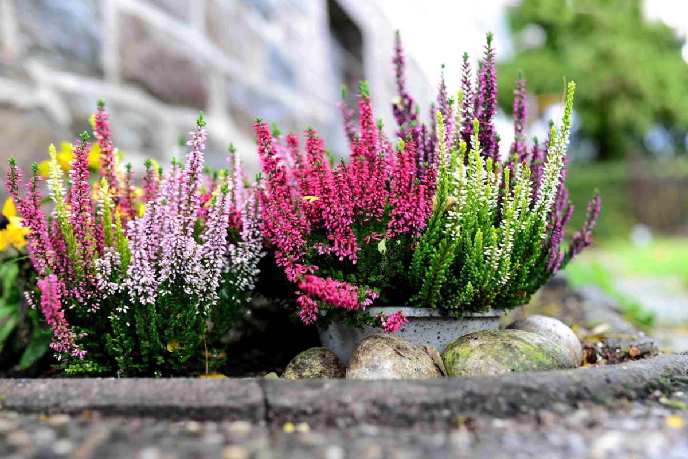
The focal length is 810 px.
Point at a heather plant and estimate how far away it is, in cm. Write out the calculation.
Location: (419, 207)
Edges: (265, 230), (598, 199)
Size in the image = sqrt((598 - 265)^2 + (230 - 199)^2) = 334 px
True size ≈ 38.8 cm
Depth = focal length * true size / size in the image = 810 * 38.8 / 334 = 94.1 cm
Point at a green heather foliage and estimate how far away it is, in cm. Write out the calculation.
Location: (487, 228)
Edges: (450, 309), (571, 82)
Size in the image = sqrt((571 - 450)^2 + (309 - 82)^2) = 257 px
True size ≈ 29.9 cm
Depth = focal length * true size / size in the image = 810 * 29.9 / 257 = 94.2 cm
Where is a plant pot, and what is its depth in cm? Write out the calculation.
Location: (410, 331)
Edges: (320, 338), (502, 314)
Size in the image = sqrt((502 - 320)^2 + (338 - 314)^2) = 184 px
True size ≈ 22.1 cm
Depth = focal length * true size / size in the image = 810 * 22.1 / 184 = 97.3 cm
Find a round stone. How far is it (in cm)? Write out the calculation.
Location: (502, 353)
Edges: (443, 354), (565, 353)
Size in the image = sqrt((565 - 443)^2 + (354 - 353)^2) = 122 px
True size ≈ 13.6 cm
Depth = focal length * true size / size in the image = 810 * 13.6 / 122 = 90.3 cm
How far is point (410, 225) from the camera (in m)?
0.938
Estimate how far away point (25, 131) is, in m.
1.277
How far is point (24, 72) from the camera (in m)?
1.293
